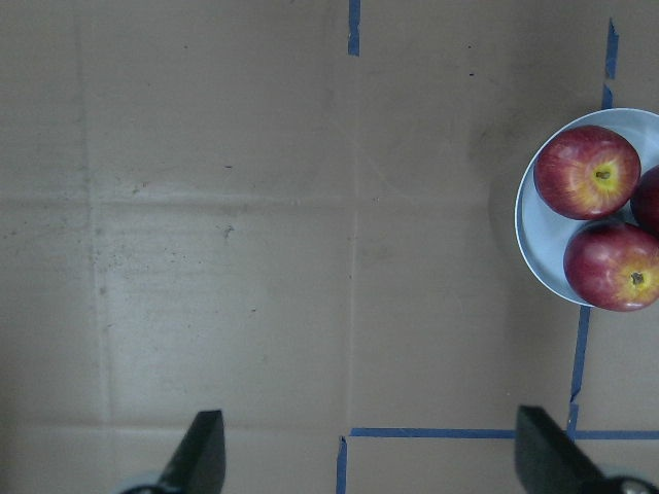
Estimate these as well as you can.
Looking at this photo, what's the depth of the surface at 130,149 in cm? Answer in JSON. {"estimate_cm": 44.6}
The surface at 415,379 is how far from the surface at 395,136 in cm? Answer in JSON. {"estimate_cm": 24.2}
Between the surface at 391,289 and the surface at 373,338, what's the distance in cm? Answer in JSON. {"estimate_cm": 5.3}
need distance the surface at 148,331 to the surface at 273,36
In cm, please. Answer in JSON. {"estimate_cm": 30.7}
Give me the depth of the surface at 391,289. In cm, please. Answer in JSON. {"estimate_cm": 47.0}
